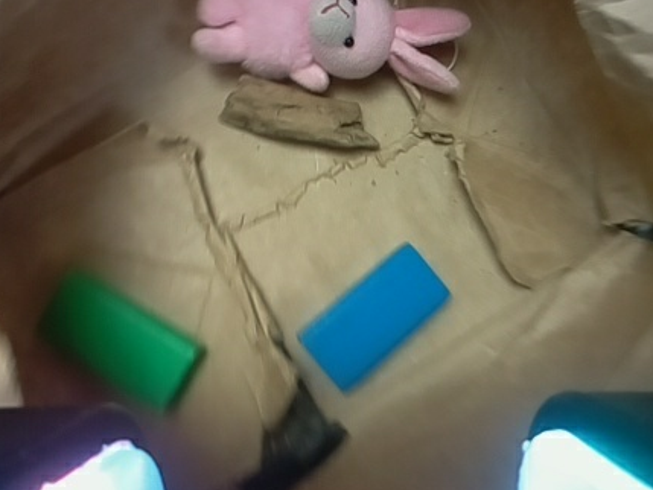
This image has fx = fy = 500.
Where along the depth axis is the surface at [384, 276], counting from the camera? around 212 mm
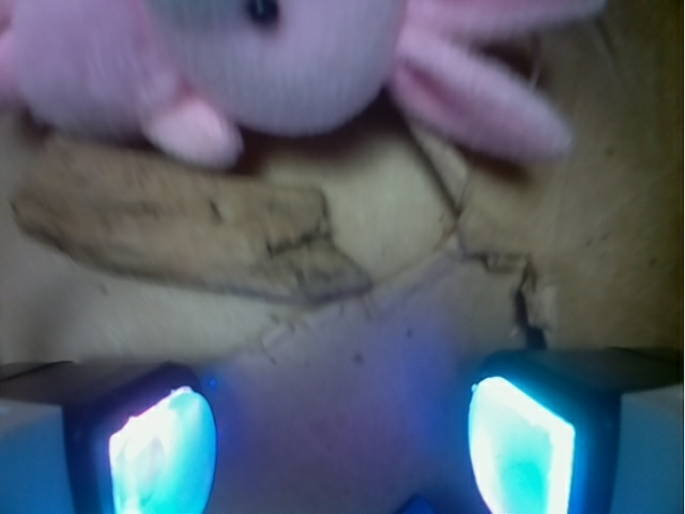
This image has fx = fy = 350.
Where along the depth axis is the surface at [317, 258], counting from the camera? around 64 mm
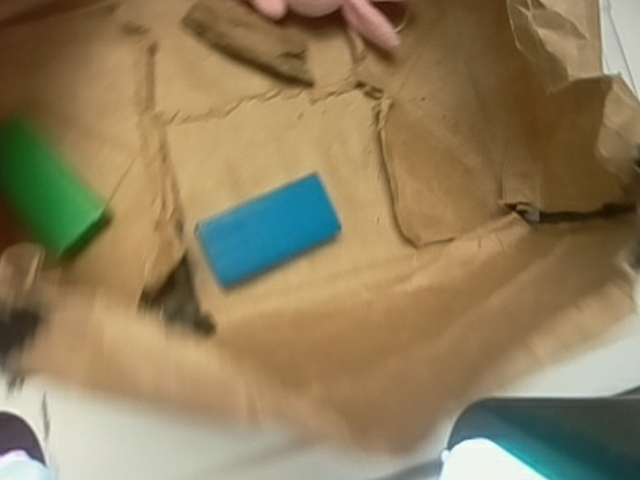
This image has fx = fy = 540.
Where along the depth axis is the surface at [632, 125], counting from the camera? around 167 mm
